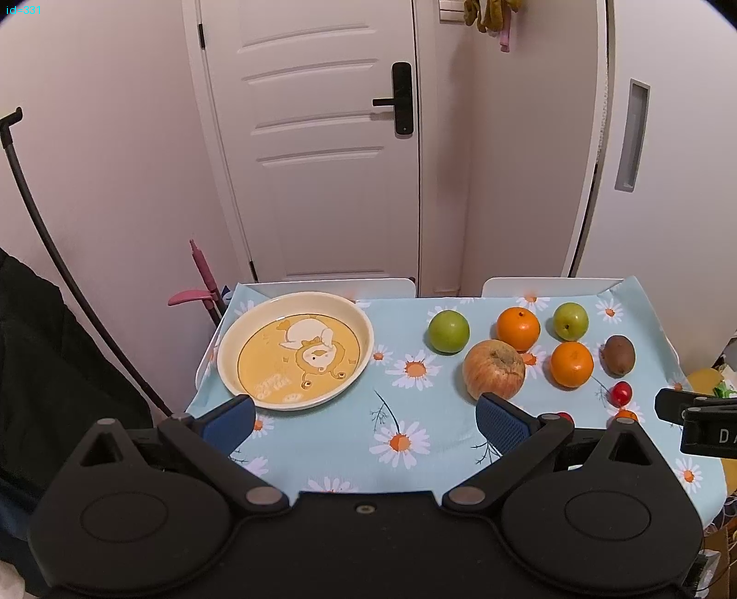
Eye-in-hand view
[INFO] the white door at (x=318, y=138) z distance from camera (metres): 1.138
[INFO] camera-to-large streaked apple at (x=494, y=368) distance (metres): 0.334
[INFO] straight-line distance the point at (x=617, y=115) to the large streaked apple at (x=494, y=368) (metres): 0.450
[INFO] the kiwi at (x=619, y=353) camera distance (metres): 0.364
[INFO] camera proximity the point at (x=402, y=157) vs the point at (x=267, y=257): point at (x=402, y=157)
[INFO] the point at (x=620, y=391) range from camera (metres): 0.332
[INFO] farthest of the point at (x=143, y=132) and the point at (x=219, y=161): point at (x=219, y=161)
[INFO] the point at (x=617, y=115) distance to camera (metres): 0.353
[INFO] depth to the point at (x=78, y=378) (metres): 0.430
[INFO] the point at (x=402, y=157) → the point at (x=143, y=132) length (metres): 0.906
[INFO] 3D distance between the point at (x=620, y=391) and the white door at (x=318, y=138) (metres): 1.210
